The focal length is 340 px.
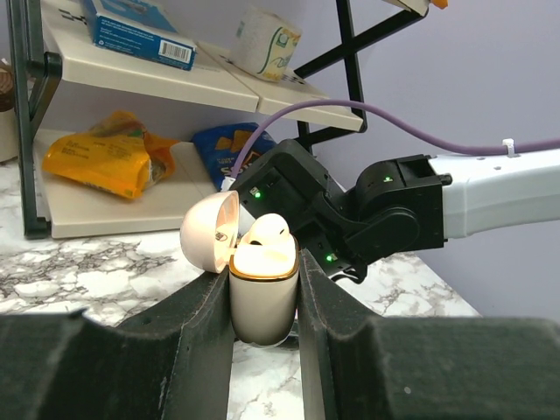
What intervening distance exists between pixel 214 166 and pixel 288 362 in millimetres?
391

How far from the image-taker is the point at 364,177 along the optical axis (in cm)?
29.9

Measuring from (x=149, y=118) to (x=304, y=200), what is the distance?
0.514 meters

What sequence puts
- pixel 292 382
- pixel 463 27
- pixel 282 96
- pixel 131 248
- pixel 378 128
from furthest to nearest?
1. pixel 378 128
2. pixel 463 27
3. pixel 282 96
4. pixel 131 248
5. pixel 292 382

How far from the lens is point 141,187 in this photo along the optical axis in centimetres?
49.7

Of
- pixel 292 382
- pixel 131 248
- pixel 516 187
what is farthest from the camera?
pixel 131 248

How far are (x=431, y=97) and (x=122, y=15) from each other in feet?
2.204

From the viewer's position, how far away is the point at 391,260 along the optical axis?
0.739 metres

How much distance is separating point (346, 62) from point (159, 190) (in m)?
0.424

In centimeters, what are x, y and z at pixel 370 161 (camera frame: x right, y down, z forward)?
(24.2, -14.5, 93.9)

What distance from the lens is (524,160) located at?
0.820 feet

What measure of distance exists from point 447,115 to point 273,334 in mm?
814

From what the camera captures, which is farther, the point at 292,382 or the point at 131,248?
the point at 131,248

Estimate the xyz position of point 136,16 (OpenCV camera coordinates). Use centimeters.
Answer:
(-19.1, -26.0, 44.6)

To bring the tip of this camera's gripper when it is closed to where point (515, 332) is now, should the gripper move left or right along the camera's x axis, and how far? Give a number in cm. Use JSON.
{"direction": "right", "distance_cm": 2.9}

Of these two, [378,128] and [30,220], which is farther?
[378,128]

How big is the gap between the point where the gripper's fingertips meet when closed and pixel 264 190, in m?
0.135

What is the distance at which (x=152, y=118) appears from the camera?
2.221 feet

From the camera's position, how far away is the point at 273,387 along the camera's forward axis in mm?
396

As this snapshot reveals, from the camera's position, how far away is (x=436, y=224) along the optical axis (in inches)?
10.30

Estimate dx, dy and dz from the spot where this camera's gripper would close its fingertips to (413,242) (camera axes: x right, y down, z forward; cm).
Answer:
(10.7, 0.3, 11.3)

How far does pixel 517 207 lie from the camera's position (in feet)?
0.830

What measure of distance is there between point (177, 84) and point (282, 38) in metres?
0.245

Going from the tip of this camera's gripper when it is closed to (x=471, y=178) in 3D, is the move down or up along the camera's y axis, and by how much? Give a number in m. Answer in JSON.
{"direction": "up", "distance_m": 0.045}

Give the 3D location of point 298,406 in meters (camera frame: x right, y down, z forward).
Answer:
(0.019, 0.219, 0.388)

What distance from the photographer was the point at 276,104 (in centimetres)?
48.8

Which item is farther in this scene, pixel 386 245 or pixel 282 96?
pixel 282 96
